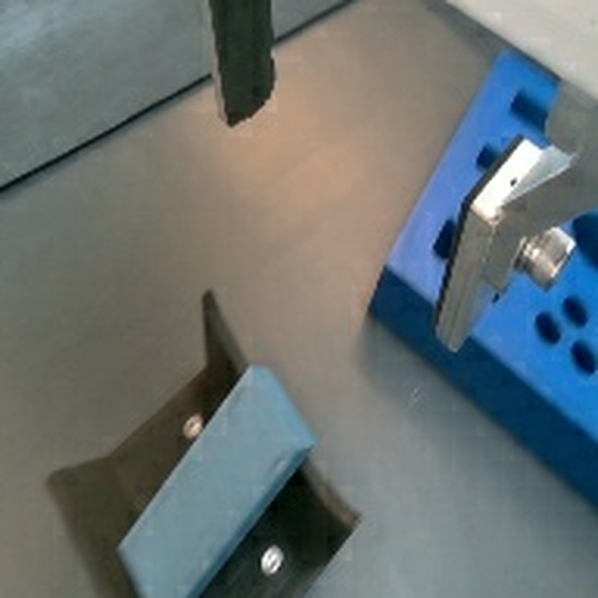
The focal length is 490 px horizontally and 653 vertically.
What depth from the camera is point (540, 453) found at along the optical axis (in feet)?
1.078

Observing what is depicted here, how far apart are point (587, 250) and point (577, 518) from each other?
0.162 meters

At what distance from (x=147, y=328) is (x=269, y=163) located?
0.146 meters

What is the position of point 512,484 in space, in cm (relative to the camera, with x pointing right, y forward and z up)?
(14.5, 32.4, -9.4)

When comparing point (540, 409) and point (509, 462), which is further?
point (509, 462)

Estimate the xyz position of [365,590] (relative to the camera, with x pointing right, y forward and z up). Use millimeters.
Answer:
(40, 288, -130)

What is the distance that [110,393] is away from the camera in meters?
0.316

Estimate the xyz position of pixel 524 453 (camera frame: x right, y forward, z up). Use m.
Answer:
(0.159, 0.335, -0.081)

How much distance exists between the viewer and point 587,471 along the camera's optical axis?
309 mm

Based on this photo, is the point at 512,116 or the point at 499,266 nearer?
the point at 499,266

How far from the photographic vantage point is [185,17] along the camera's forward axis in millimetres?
416

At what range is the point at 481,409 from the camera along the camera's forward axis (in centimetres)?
34.3

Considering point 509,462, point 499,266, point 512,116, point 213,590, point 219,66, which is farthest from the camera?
point 512,116

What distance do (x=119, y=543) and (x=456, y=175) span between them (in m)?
0.288

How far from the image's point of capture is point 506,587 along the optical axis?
0.298 m

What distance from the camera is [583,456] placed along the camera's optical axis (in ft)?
0.994

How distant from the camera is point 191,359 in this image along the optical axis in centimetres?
33.2

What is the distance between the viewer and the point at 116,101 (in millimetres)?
394

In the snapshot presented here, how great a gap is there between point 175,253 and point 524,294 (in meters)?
0.248

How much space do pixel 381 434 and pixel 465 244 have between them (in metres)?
0.229

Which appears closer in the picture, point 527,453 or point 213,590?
point 213,590

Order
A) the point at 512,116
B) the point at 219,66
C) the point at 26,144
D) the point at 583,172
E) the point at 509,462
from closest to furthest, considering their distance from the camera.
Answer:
the point at 583,172 → the point at 219,66 → the point at 509,462 → the point at 26,144 → the point at 512,116

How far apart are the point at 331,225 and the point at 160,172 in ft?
0.460
